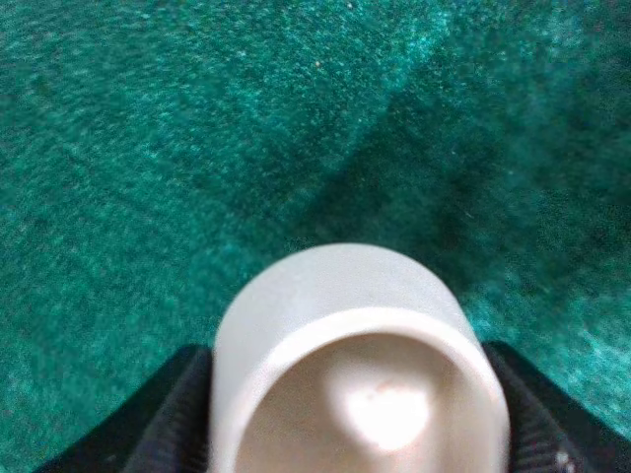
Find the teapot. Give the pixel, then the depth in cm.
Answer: I can't tell, because I don't see any teapot.
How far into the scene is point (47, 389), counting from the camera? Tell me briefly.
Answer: Approximately 20.1 cm.
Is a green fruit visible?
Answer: No
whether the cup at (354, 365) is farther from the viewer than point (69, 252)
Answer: No
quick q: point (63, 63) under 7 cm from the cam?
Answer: No
